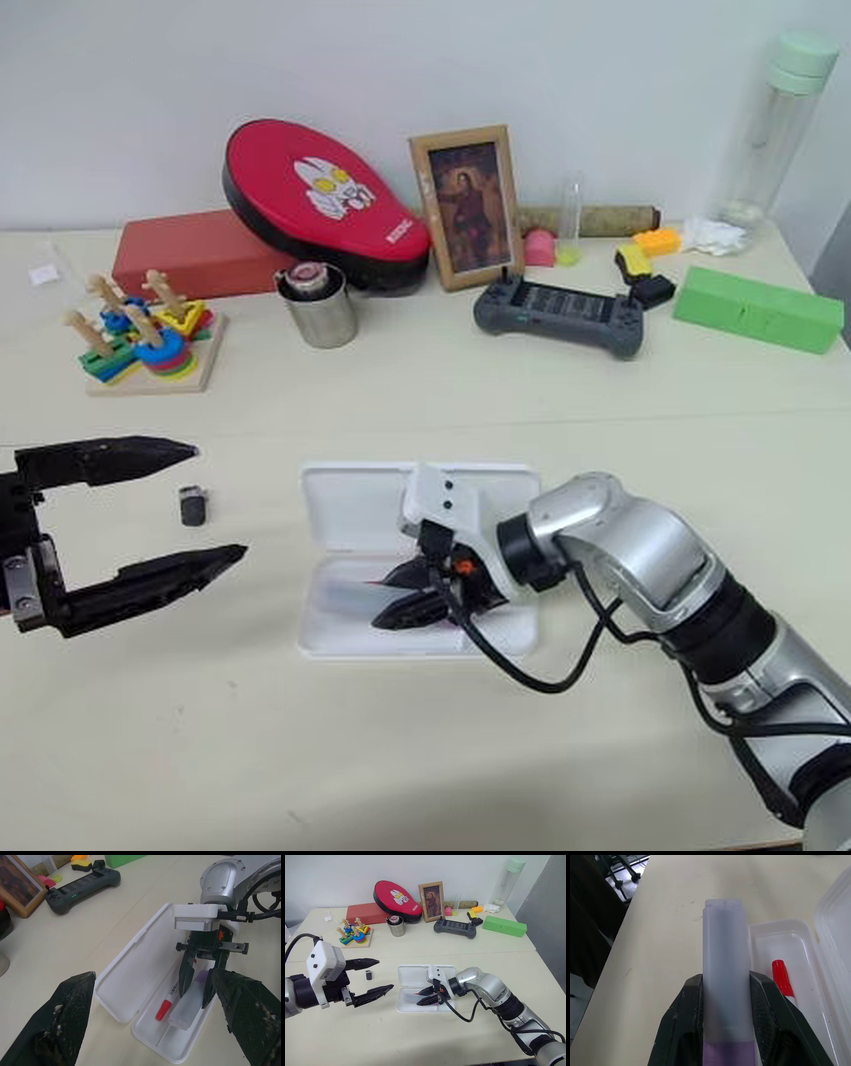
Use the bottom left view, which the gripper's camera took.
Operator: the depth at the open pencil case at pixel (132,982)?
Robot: 25.4 centimeters
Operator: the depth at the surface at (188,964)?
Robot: 24.7 centimeters
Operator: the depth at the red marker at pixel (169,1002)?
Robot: 27.0 centimeters
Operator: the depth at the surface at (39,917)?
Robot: 46.1 centimeters
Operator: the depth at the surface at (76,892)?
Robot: 44.9 centimeters
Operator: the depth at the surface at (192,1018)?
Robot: 21.4 centimeters
